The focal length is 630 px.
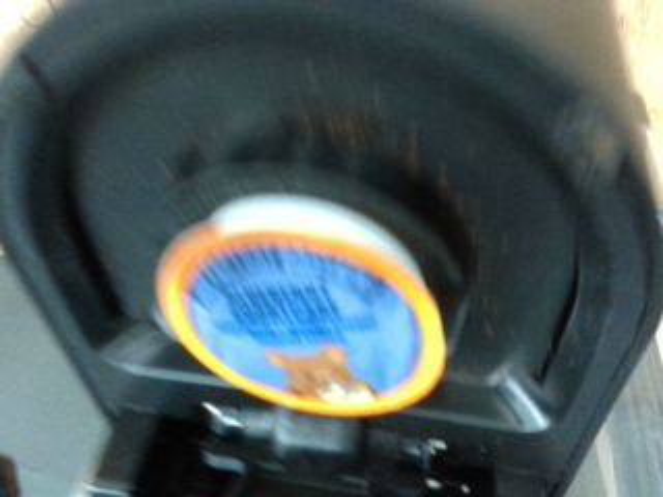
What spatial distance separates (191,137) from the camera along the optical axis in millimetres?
104

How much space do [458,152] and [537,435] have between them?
74 millimetres

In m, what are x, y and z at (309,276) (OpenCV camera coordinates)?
(-0.005, 0.005, 0.100)

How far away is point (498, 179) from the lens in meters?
0.10

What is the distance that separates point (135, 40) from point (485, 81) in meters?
0.05

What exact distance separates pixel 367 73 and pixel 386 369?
0.05 meters

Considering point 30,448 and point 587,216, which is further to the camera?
point 30,448

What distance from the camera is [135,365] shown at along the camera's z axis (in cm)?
14.9

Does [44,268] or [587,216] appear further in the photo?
[44,268]

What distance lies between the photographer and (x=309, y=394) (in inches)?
4.89

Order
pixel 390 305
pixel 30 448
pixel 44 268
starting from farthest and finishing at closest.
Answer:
pixel 30 448
pixel 44 268
pixel 390 305

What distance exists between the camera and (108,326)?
143 millimetres

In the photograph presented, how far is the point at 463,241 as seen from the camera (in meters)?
0.11

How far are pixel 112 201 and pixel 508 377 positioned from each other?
8.9 centimetres

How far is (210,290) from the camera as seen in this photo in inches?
4.21

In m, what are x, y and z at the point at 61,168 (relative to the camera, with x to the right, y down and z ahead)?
(-0.048, -0.014, 0.110)

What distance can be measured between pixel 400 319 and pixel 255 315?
0.082 ft

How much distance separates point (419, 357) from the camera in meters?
0.11

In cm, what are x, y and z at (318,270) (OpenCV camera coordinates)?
(-0.4, 0.4, 9.9)

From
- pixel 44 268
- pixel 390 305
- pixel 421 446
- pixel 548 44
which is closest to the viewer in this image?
pixel 548 44

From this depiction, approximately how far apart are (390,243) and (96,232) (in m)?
0.06

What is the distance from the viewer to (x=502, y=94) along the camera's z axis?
8.0 centimetres
